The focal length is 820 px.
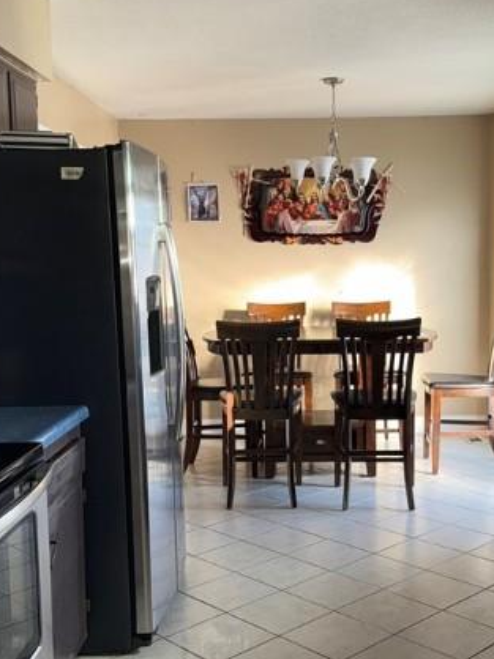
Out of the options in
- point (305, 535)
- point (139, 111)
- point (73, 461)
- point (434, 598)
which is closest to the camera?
point (73, 461)

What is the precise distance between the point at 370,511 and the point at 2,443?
8.60 feet

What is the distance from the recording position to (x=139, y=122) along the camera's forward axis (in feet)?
21.6

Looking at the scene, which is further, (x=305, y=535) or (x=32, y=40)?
(x=305, y=535)

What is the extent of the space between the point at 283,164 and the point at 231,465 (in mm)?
2793

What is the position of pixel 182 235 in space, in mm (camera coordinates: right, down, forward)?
(-502, -737, 6537)

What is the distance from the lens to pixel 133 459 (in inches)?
111

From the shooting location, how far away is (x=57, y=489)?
96.9 inches

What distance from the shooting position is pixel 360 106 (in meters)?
5.97

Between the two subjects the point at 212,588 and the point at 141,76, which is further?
the point at 141,76

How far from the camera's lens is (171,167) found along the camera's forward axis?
6537 millimetres

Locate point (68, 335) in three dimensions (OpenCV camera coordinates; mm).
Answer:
(-592, 20, 2784)

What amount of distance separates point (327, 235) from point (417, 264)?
880 mm

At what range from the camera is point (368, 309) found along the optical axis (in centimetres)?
615

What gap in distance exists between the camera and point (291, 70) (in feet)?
15.9

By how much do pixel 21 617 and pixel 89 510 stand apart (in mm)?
743

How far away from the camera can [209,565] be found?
3666 millimetres

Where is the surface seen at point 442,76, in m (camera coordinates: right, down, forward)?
(1.20, -1.54, 4.98)

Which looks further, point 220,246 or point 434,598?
point 220,246

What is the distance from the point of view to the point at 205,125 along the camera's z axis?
649 cm

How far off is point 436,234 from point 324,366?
4.53 ft

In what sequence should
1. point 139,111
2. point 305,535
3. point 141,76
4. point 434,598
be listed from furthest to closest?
point 139,111 > point 141,76 > point 305,535 > point 434,598

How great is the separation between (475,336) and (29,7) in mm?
4299
